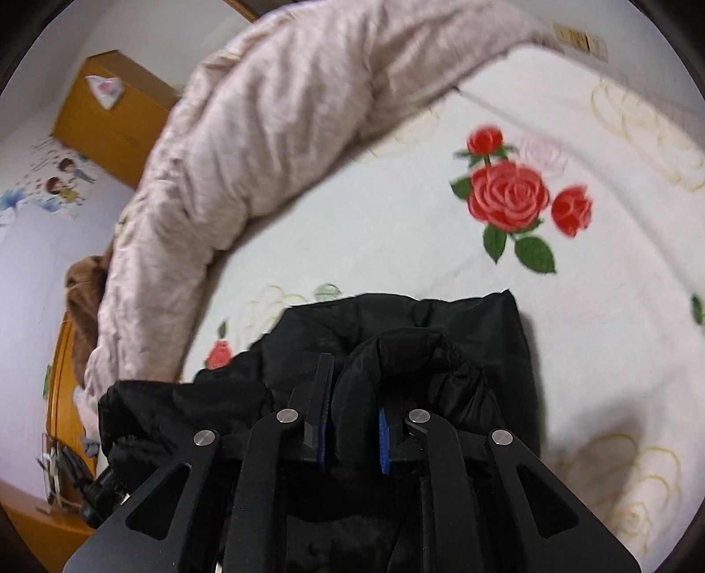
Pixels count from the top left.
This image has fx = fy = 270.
The photo places the sheet @ <397, 229> at a depth of 0.303 meters.
The distance from the camera to the surface at <219, 356> is 0.441 meters.
The distance between the lens and the surface at <211, 344> is 0.476 meters.
In this image, the depth of the surface at <342, 256> is roughly 0.342 meters.
